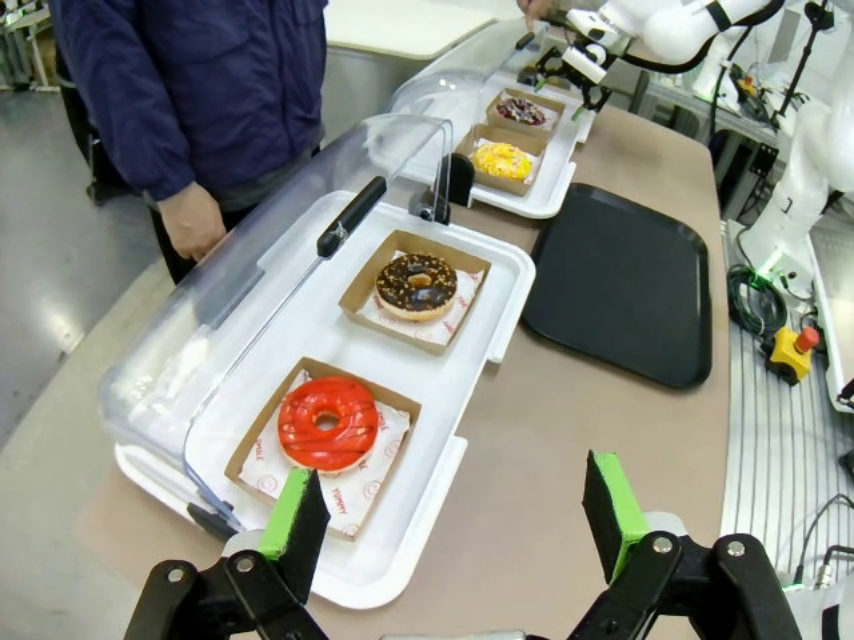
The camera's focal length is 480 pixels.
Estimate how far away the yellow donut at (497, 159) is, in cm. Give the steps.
Real size ≈ 9.0 cm
Edge pixels: (474, 156), (531, 164)
Size in the image = √((531 - 474)² + (164 - 156)²) = 58 px
Depth = focal length · real size / size in the image = 480 · 9.0 / 58 = 74.5 cm
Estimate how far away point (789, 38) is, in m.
1.45
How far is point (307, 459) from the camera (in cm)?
40.6
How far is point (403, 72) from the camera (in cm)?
103.7
